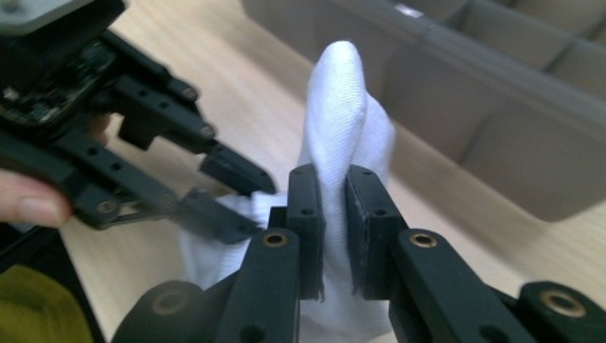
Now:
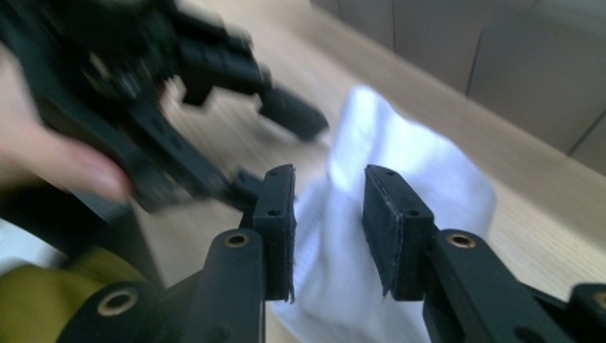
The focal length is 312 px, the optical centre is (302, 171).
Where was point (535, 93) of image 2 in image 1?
[431, 113]
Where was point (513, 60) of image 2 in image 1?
[413, 85]
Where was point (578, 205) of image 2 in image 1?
[464, 206]
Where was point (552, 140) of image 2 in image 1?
[447, 152]
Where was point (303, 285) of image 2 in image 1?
hidden
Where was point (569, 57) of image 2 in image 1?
[450, 87]
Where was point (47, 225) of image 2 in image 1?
out of view
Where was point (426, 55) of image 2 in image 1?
hidden
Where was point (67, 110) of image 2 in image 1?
out of view
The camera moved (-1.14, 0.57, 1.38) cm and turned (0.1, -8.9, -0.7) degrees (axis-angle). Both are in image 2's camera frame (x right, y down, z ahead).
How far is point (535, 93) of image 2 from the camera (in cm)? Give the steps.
Same point in image 1: (431, 113)
Lens distortion: small
Without the rotation = (431, 113) rotated by (-0.1, 8.9, 0.7) degrees = (493, 111)
Shift in x = 493 - 535 = -42 px
Pixels from centre = 493 - 302 = 191 px
Depth = (focal length * move right - pixels from centre * move ahead) / shift = (312 * (-1.14) - 191 * 1.38) / (-42) = (-355.68 - 263.58) / (-42) = -619.26 / (-42) = 14.7 cm
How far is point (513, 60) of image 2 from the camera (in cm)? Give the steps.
Same point in image 1: (413, 85)
Lens distortion: small
Without the rotation = (413, 85) rotated by (-0.1, 8.9, 0.7) degrees = (472, 81)
Shift in x = 472 - 513 = -41 px
Pixels from centre = 472 - 302 = 170 px
Depth = (focal length * move right - pixels from centre * move ahead) / shift = (312 * (-1.14) - 170 * 1.38) / (-41) = (-355.68 - 234.6) / (-41) = -590.28 / (-41) = 14.4 cm
